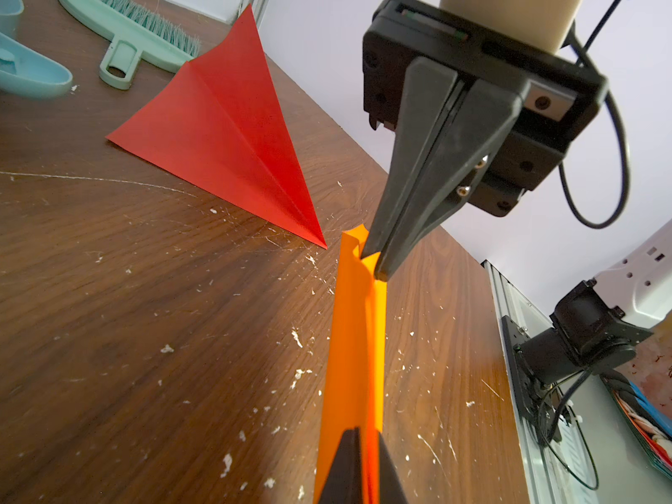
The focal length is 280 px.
Hit the red paper at (210, 130) sideways toward the farthest side edge of the frame. Which way is that, left or right?
1: right
2: left
1
From the camera's perspective, if the gripper moves sideways to knock the brush at (143, 35) aside, is the gripper side closest to the brush at (143, 35) its right or left?
1: left
2: right
1
Would a small leftward shift of the gripper, as seen by the wrist camera, take it toward or away from the brush at (143, 35)?
1: toward
2: away from
1
